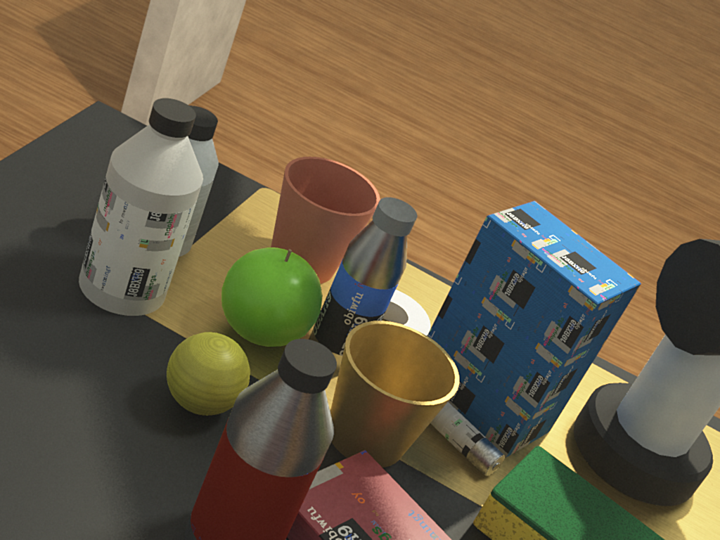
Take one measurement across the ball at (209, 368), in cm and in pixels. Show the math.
Actual span ≈ 5.5 cm
Opposite edges: (183, 406), (231, 339)
Span in pixels = √((231 − 183)² + (406 − 339)²) = 82 px
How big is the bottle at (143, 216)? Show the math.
Actual span ≈ 16.7 cm
Opposite edges: (117, 313), (175, 100)
Span in pixels = √((175 − 117)² + (313 − 100)²) = 221 px
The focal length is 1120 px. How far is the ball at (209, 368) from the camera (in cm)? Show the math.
Distance = focal length × actual span ÷ span in pixels = 1120 × 5.5 ÷ 82 = 75.1 cm
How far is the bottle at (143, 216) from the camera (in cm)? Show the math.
Distance = focal length × actual span ÷ span in pixels = 1120 × 16.7 ÷ 221 = 84.6 cm
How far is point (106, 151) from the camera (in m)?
1.001
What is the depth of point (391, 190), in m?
2.463
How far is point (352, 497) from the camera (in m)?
0.726
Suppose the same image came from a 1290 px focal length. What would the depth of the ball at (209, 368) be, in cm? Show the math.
Distance = focal length × actual span ÷ span in pixels = 1290 × 5.5 ÷ 82 = 86.5 cm
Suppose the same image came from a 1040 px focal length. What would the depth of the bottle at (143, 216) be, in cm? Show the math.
Distance = focal length × actual span ÷ span in pixels = 1040 × 16.7 ÷ 221 = 78.6 cm
